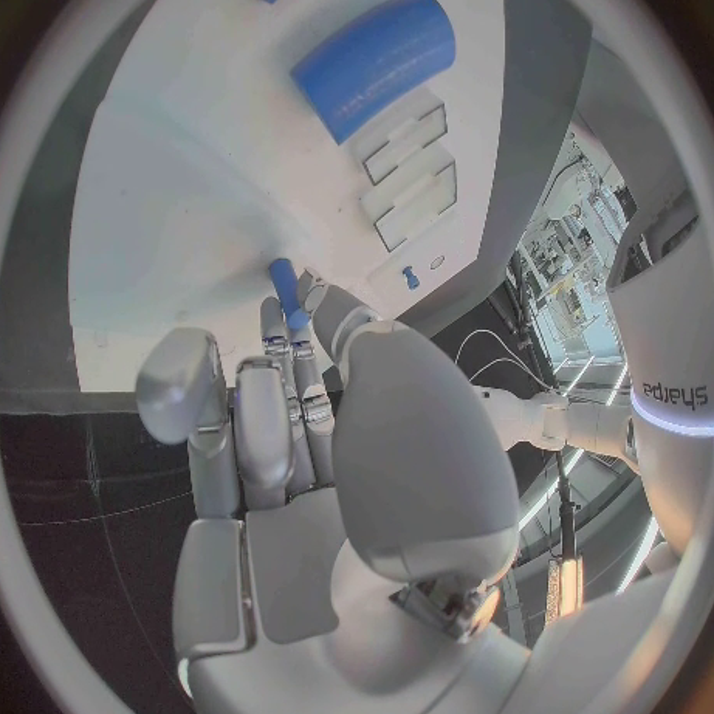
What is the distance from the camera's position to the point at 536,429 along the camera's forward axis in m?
0.382

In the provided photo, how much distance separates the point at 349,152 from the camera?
0.098 meters

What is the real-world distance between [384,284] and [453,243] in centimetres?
9.9

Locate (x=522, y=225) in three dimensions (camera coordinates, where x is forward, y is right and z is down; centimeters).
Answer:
(28.6, 30.5, -19.5)

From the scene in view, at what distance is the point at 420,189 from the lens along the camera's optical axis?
0.122 metres

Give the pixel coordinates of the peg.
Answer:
[284,285]

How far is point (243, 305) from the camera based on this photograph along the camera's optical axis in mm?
160

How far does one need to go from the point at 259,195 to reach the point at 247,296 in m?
0.075

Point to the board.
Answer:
[175,192]

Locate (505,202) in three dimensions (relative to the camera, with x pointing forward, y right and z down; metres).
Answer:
(0.204, 0.193, -0.161)

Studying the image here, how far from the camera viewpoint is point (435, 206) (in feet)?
0.453

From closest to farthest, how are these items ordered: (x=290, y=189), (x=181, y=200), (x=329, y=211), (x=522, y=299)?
1. (x=181, y=200)
2. (x=290, y=189)
3. (x=329, y=211)
4. (x=522, y=299)

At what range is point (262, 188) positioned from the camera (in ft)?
0.305

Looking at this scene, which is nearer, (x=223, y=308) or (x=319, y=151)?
(x=319, y=151)

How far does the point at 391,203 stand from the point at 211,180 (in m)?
0.106

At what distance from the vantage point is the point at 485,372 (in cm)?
67.9

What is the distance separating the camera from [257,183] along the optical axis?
8.9cm

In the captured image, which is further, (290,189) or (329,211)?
(329,211)

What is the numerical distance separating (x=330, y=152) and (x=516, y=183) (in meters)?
0.239
